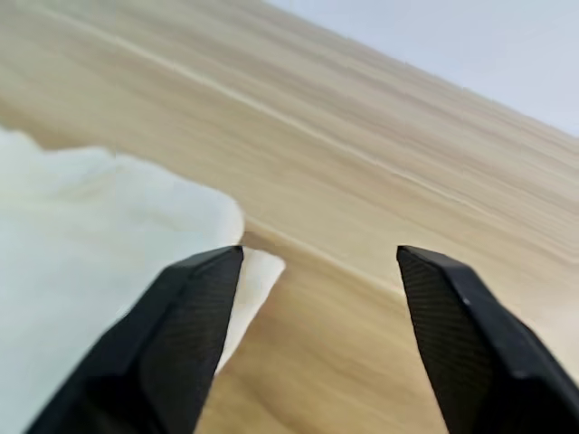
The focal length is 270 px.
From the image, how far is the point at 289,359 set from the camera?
0.122m

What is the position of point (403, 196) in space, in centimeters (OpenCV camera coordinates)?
(8.8, -2.9, 22.1)

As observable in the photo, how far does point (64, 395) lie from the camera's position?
0.042m

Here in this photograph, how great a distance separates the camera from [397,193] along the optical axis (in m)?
0.223

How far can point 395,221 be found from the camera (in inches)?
7.87

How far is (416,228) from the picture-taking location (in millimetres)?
200

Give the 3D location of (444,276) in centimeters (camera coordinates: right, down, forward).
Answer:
(3.7, 1.1, 6.7)

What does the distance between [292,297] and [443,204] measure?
0.528ft

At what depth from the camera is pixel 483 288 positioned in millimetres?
65

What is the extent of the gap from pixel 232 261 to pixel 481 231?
0.209m

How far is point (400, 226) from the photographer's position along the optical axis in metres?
0.197

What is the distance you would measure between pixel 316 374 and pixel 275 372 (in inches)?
0.71

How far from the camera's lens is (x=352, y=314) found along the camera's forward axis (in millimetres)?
141

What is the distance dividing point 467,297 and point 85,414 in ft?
0.249

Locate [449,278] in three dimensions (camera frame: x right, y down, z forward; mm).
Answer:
(37, 11, 66)

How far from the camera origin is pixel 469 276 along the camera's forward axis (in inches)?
2.66

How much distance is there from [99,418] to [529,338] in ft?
0.271
